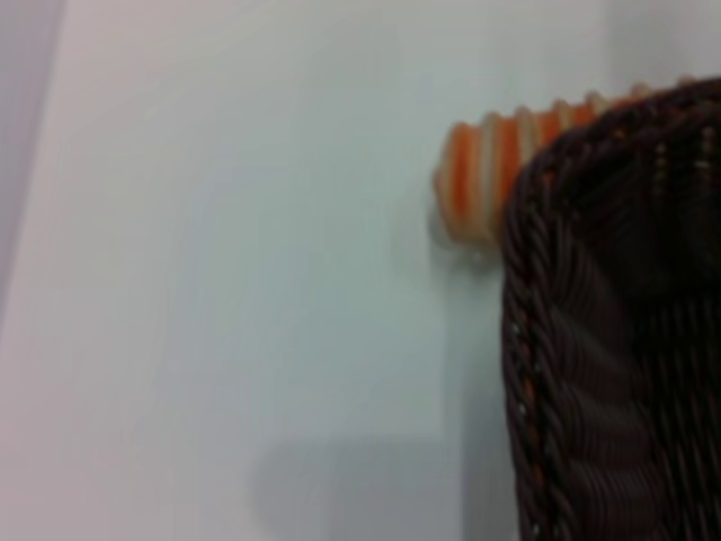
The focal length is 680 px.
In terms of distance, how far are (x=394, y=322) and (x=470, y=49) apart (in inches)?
5.89

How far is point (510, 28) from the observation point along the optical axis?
355mm

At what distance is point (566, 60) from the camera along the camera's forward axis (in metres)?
0.343

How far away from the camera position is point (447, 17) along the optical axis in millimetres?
366

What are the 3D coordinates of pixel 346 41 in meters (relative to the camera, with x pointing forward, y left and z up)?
(0.375, 0.004, 0.126)

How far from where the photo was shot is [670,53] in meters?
0.333

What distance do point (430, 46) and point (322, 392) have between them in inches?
7.41

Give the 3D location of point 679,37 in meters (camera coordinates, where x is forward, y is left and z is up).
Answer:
(0.334, -0.158, 0.114)

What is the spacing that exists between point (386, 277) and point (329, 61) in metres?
0.129

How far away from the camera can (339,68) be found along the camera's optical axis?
370 mm

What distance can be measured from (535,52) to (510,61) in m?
0.013

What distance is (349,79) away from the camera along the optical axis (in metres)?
0.367

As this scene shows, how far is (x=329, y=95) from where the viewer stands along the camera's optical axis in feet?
1.203

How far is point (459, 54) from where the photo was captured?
357 millimetres
